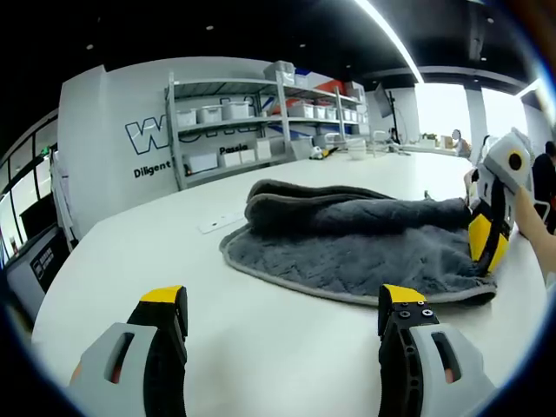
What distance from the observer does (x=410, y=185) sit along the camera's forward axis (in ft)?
1.43

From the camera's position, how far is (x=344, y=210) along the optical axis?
22.4 centimetres

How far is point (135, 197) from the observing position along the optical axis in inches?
70.57

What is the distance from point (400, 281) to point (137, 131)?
8.691 feet

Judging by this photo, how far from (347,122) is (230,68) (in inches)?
99.80

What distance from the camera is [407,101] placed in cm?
444.5

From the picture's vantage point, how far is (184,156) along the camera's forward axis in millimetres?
2076

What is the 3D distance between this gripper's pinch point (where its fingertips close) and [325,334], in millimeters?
61

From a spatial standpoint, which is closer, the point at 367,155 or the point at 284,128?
the point at 367,155

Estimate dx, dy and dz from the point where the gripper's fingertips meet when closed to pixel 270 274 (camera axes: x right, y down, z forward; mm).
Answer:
(-9, 20, 63)

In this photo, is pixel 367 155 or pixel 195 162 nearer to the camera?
pixel 367 155

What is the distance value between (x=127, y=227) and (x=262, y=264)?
0.50m

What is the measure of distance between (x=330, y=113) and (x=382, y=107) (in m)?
1.47

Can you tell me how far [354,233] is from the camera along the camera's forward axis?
21.8cm

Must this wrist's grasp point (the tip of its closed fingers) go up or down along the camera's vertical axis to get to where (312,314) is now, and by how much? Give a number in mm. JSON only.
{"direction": "down", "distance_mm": 41}

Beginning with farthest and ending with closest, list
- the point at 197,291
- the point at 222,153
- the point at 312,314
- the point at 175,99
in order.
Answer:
the point at 222,153 → the point at 175,99 → the point at 197,291 → the point at 312,314

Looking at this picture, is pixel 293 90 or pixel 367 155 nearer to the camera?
pixel 367 155

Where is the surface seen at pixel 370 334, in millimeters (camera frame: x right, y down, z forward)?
(69, 98, 105)

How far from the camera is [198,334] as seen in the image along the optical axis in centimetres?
12.2

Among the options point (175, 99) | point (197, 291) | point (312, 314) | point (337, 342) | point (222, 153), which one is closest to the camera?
point (337, 342)

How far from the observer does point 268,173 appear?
2.906 feet

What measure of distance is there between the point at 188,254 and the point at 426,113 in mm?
6981

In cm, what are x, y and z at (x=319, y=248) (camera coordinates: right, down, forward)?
(4.4, 4.8, 20.8)

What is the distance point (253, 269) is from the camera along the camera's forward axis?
0.649 ft

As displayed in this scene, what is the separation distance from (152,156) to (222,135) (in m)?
1.06

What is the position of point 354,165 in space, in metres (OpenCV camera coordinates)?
(0.355, -0.205, 0.830)

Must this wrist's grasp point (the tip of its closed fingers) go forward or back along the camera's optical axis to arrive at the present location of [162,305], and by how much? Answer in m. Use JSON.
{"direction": "back", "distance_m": 0.049}
